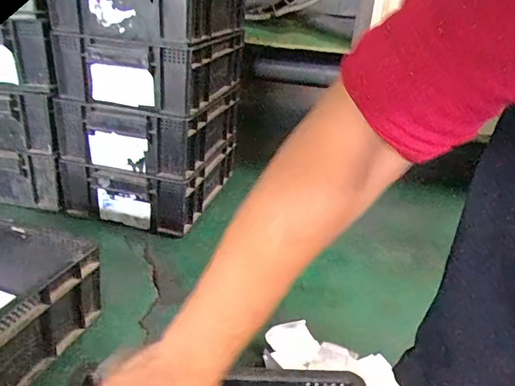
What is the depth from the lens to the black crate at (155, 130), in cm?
88.3
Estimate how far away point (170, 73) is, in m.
0.772
